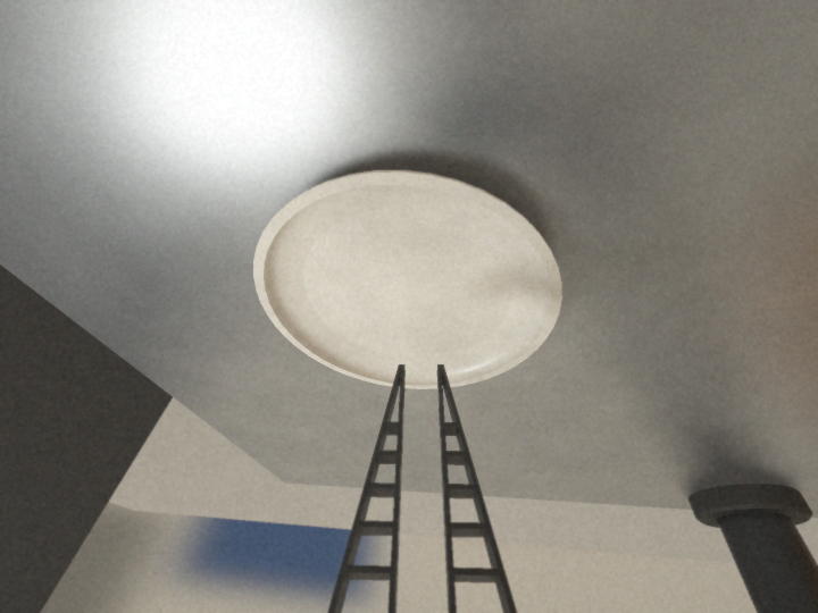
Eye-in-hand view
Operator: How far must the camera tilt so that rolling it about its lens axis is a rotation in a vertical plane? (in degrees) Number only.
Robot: 42
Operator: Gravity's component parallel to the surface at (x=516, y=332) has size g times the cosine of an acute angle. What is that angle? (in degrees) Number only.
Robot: 65
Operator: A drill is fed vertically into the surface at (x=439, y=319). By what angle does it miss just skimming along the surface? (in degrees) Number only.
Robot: 90
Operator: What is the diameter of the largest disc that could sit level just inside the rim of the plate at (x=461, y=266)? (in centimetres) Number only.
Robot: 14
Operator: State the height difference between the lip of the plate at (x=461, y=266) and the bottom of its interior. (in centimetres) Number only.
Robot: 1
